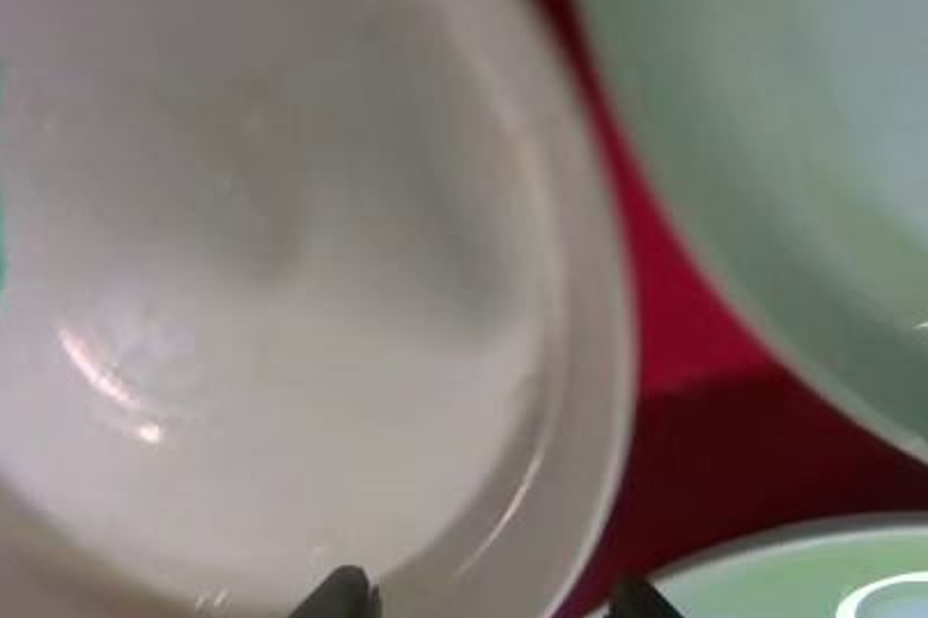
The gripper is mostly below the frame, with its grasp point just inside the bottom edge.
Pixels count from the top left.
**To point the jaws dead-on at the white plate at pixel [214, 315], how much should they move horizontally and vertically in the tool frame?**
5.4 cm to the left, then 1.2 cm up

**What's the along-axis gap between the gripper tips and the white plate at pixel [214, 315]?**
6.4 cm

